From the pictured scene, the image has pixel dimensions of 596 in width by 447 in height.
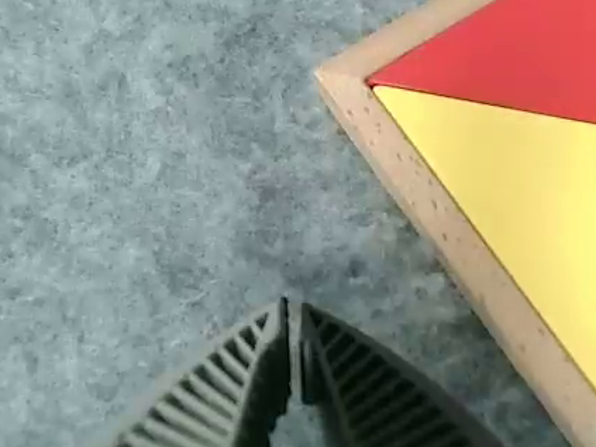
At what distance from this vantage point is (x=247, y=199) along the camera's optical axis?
16.5 cm

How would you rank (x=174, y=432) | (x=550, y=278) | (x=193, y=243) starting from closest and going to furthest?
(x=174, y=432)
(x=550, y=278)
(x=193, y=243)

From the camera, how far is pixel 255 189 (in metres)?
0.166

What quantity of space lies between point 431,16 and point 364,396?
108 mm

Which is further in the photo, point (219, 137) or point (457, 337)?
point (219, 137)

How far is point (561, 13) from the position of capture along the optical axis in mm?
163

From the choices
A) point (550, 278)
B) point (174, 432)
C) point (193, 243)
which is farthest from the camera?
point (193, 243)

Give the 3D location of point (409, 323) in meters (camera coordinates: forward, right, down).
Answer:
(0.152, 0.027, 0.024)

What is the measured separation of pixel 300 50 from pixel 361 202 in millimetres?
47

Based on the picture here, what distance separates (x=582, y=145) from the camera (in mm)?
152

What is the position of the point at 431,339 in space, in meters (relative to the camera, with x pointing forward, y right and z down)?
(0.151, 0.032, 0.028)

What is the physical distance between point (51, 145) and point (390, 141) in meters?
0.089

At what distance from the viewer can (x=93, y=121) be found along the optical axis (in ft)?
0.577

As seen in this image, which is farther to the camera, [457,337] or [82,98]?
[82,98]

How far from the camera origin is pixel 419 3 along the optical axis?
6.98 inches

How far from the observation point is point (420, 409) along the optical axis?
96 millimetres

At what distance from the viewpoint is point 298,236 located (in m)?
0.161

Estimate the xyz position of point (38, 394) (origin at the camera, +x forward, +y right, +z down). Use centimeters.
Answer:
(15.7, -6.1, 4.0)

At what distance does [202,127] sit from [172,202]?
2.2 centimetres

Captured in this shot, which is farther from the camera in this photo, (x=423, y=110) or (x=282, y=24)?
(x=282, y=24)

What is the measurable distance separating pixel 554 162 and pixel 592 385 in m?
0.053

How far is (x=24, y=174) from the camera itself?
6.83 inches

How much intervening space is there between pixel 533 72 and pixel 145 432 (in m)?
0.125
